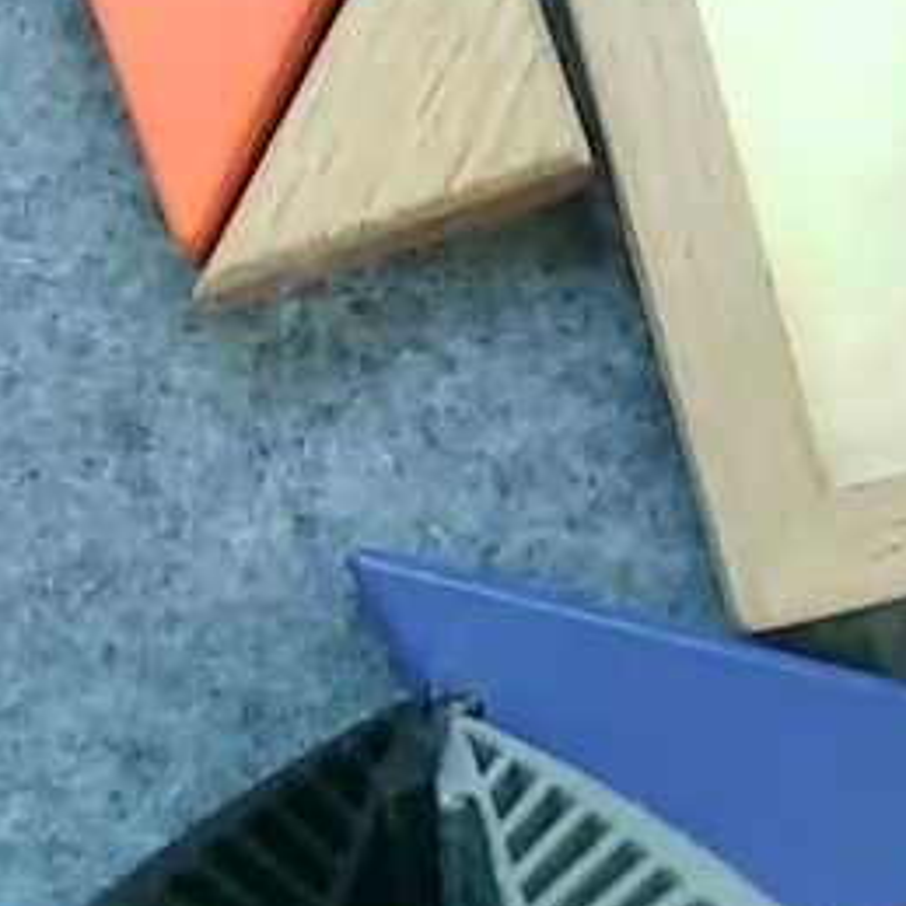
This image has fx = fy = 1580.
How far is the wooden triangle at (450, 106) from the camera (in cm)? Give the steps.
True size ~ 2.5 cm
Endpoints: (322, 39), (589, 179)
Apparent size = sqrt((589 - 322)**2 + (179 - 39)**2) = 301 px
Distance from the camera = focal length * true size / apparent size = 1580 * 2.5 / 301 = 13.1 cm
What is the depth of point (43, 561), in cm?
13.4
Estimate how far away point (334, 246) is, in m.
0.13
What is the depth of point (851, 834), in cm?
12.0
